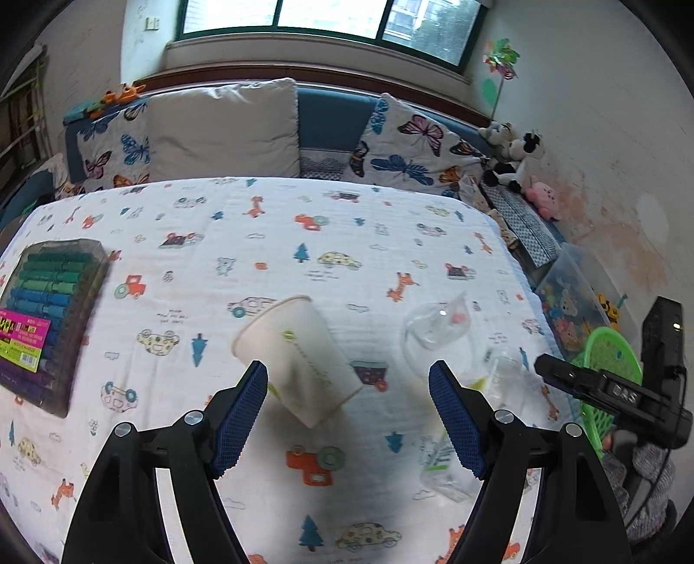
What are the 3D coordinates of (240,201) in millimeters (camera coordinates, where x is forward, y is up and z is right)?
(350, 136, -153)

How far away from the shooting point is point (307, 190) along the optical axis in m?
0.399

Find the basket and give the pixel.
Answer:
(615, 360)

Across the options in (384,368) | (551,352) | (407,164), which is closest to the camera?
(384,368)

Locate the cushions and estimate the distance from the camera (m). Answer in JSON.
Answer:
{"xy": [412, 143], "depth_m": 0.929}

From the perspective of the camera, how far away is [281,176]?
0.900 m

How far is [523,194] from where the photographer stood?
0.972 meters

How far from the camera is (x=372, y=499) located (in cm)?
16.7

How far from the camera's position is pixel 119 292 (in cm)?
22.4

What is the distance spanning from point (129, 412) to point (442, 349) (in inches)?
12.43

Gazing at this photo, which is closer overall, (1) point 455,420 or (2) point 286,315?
(1) point 455,420

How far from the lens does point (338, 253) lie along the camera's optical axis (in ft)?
1.063

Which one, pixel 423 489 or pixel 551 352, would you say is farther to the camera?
pixel 551 352

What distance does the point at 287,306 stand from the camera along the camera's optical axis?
0.618 feet

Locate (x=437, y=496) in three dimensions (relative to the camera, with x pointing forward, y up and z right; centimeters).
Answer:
(17.3, -17.4, 8.0)

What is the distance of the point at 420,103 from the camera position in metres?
1.134

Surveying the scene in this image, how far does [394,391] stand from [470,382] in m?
0.090

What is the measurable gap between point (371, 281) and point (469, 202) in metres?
0.901

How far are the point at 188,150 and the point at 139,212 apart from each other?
2.046ft

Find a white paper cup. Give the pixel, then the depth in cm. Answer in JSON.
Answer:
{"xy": [299, 360], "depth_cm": 17.2}
